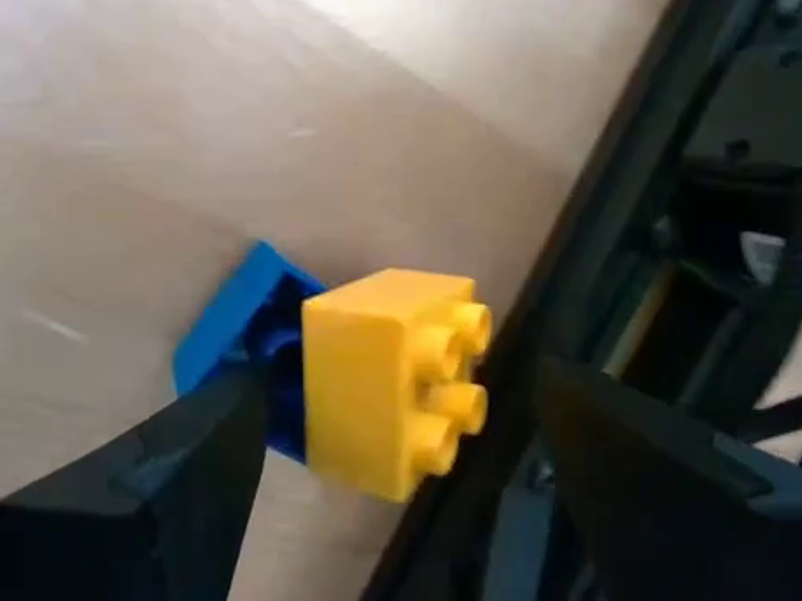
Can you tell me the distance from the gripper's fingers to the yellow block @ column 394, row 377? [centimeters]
~2.2 cm.

